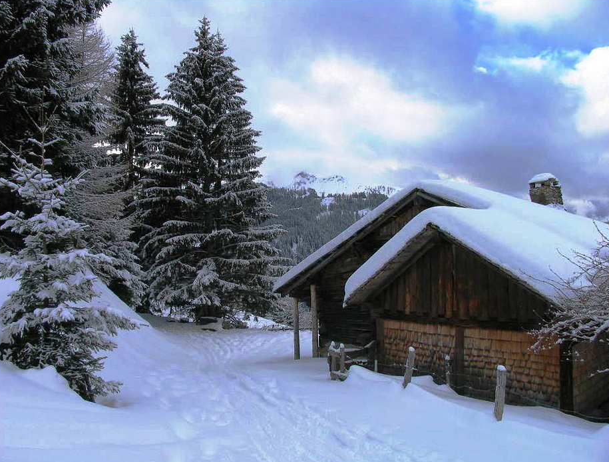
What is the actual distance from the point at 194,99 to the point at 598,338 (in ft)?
64.8

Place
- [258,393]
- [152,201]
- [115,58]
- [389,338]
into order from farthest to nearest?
[152,201] > [115,58] > [389,338] > [258,393]

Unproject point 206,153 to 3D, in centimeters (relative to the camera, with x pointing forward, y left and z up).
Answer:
(2005, 530, 421)

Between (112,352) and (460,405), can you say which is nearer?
(460,405)

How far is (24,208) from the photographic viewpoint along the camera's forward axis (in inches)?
399

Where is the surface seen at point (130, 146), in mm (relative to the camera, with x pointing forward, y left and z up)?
(21212, 10006, 4843)

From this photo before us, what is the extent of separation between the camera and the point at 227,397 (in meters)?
7.62

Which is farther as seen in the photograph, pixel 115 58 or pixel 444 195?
pixel 115 58

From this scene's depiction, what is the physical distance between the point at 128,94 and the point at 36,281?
757 inches

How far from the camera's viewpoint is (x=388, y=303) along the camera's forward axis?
9240 mm

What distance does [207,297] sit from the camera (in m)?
18.1

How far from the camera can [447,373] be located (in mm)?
7652

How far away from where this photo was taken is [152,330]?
15.0 metres

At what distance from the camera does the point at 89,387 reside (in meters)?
5.80

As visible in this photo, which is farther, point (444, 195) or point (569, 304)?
point (444, 195)

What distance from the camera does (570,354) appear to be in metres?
6.38

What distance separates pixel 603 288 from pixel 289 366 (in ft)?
26.6

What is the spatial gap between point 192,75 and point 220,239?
9250 millimetres

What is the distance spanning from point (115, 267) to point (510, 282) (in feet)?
44.3

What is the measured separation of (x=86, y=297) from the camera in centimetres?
599

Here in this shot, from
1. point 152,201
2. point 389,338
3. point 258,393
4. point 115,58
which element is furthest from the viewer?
point 152,201

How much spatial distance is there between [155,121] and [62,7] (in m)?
11.9

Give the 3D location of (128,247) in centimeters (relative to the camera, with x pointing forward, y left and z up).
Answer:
(1638, 786, -71)
